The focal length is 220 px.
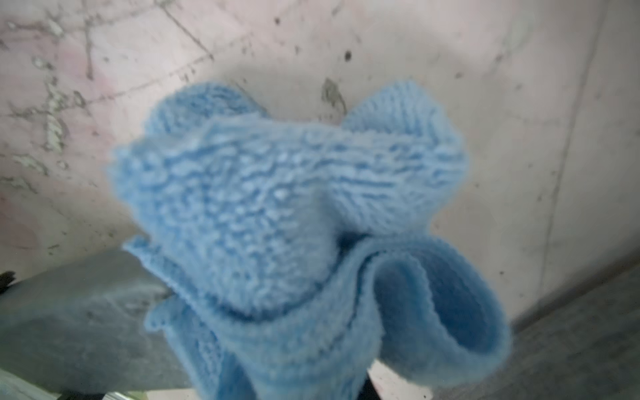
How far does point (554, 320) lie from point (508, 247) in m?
0.037

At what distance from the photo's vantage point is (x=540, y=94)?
65 mm

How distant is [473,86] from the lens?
0.067 m

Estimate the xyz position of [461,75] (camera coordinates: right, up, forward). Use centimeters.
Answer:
(4.3, 3.3, 6.6)

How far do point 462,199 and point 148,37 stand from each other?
12.2cm

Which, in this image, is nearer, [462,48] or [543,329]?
[462,48]

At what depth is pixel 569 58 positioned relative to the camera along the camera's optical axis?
0.060 meters

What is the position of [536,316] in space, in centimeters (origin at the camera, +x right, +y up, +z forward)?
(9.5, -4.8, 9.7)

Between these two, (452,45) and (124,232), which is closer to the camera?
(452,45)

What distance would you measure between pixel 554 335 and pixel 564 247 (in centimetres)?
3.4

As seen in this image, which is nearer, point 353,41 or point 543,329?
point 353,41

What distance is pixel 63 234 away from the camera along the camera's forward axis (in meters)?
0.126

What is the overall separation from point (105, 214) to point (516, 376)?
0.201m

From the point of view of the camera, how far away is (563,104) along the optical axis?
2.55 inches

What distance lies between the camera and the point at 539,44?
6.0 cm

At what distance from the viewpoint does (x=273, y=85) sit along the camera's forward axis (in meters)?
0.076

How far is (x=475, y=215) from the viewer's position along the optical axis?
83 mm

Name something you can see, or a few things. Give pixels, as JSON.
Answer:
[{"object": "blue cloth", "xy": [294, 207]}]
